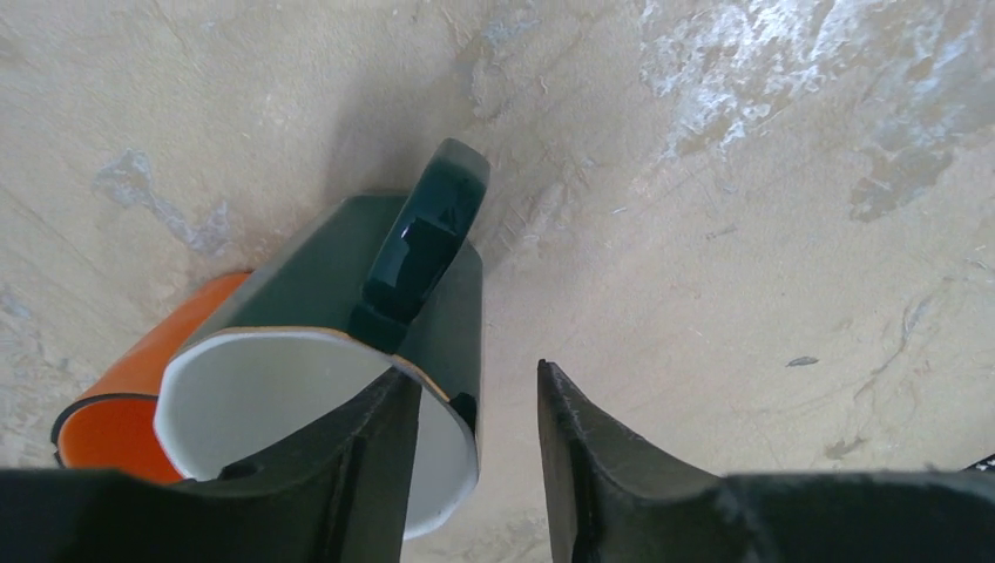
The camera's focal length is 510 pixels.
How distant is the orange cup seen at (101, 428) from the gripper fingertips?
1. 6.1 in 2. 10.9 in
1.
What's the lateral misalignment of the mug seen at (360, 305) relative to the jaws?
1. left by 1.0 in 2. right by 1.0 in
1.
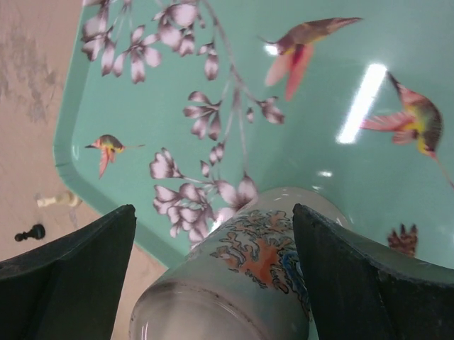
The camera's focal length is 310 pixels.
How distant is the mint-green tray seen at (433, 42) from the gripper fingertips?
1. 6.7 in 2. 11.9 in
1.
